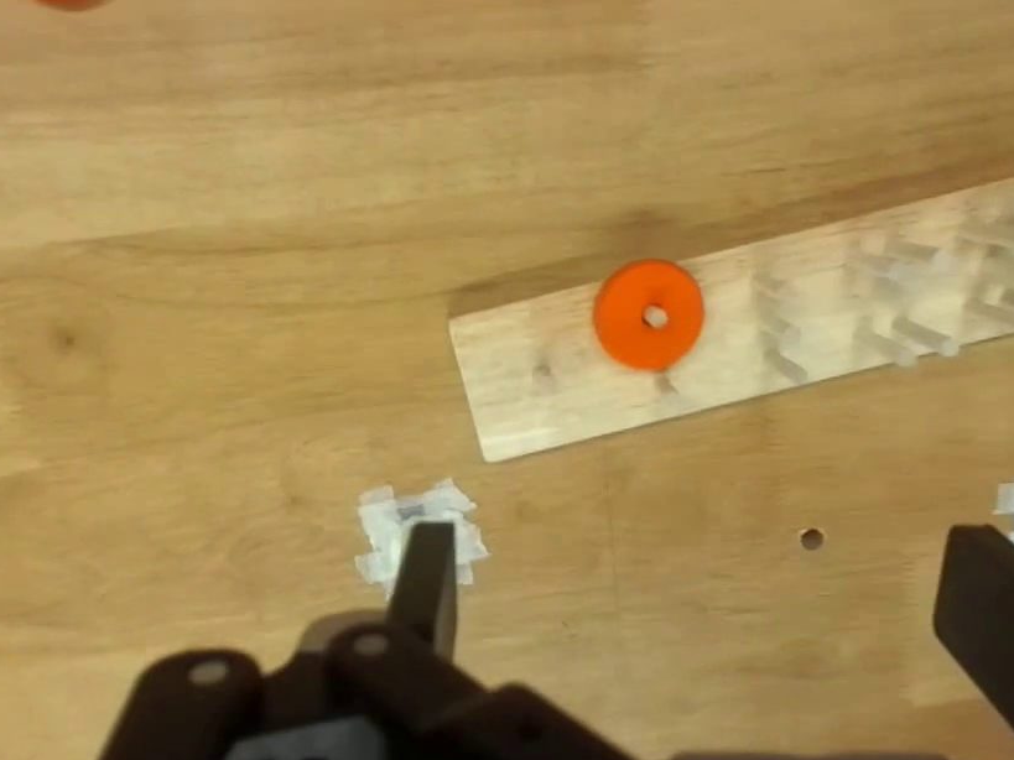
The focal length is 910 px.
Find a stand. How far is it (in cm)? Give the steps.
Pixel: (513, 404)
Edges: (760, 241), (796, 386)
Span in the image = √((796 − 760)² + (386 − 241)²) = 149 px
Actual span ≈ 5.4 cm
Depth = focal length × actual span ÷ span in the image = 910 × 5.4 ÷ 149 = 33.0 cm
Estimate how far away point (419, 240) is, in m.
0.308
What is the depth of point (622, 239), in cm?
31.3
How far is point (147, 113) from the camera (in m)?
0.288
